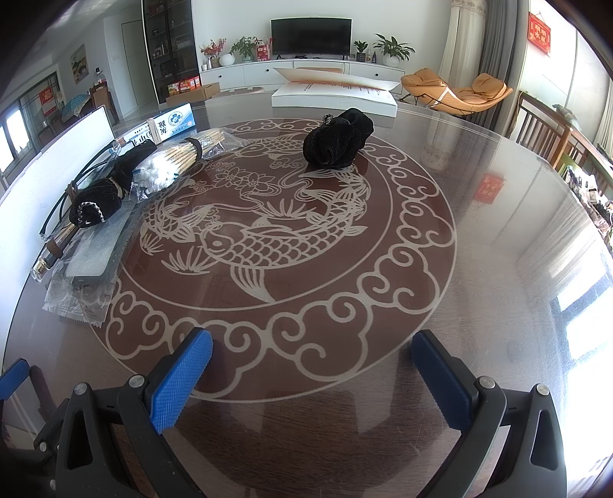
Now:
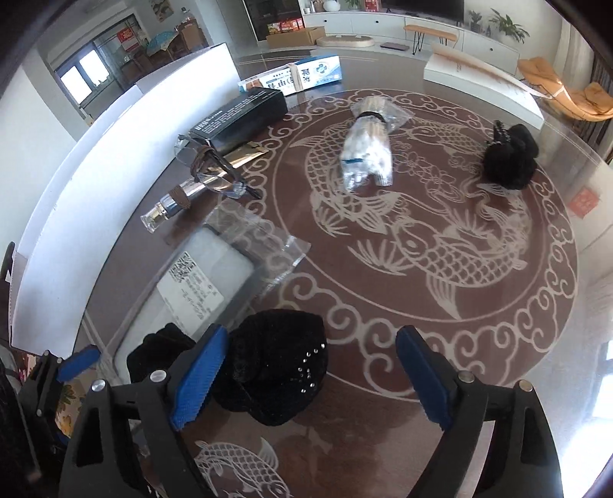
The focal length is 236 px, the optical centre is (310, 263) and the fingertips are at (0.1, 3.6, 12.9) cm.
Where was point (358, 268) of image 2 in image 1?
[168, 277]
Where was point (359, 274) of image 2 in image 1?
[168, 282]
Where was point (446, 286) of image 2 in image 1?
[253, 272]
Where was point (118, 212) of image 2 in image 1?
[14, 270]
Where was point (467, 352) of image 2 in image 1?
[291, 336]
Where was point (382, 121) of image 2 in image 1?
[195, 145]
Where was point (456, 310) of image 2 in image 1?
[267, 293]
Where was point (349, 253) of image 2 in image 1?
[162, 266]
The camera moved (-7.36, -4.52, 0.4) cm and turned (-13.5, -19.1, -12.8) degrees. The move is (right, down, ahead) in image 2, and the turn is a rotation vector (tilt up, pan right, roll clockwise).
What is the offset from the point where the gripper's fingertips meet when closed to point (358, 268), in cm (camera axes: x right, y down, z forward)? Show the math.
In image 1: (168, 277)
Lens distortion: too large to triangulate
Depth by eye ≈ 15.3 cm
Right of the camera = (x - centre x) · depth / focal length = (358 - 310) · 15.3 / 236 = 3.1 cm
Down from the camera = (y - centre y) · depth / focal length = (268 - 263) · 15.3 / 236 = 0.3 cm
Offset = (right, down, depth) - fingertips = (3.1, 0.3, 15.3) - (0.1, 3.6, 12.9) = (3.0, -3.3, 2.4) cm
Between the fingers? no
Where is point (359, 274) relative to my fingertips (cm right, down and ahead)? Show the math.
In image 1: (168, 282)
Lens distortion: too large to triangulate
Depth by eye ≈ 15.1 cm
Right of the camera = (x - centre x) · depth / focal length = (359 - 310) · 15.1 / 236 = 3.1 cm
Down from the camera = (y - centre y) · depth / focal length = (274 - 263) · 15.1 / 236 = 0.7 cm
Offset = (right, down, depth) - fingertips = (3.1, 0.7, 15.1) - (0.1, 3.6, 12.9) = (3.0, -2.9, 2.2) cm
Between the fingers? no
